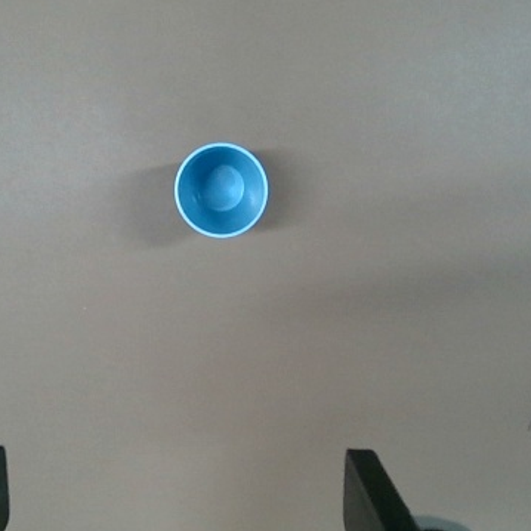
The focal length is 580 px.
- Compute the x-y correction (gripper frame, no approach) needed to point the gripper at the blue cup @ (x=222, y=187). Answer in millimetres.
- Move 20 millimetres right and 105 millimetres up.
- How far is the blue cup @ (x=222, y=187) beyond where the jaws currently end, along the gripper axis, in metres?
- 0.42 metres more.
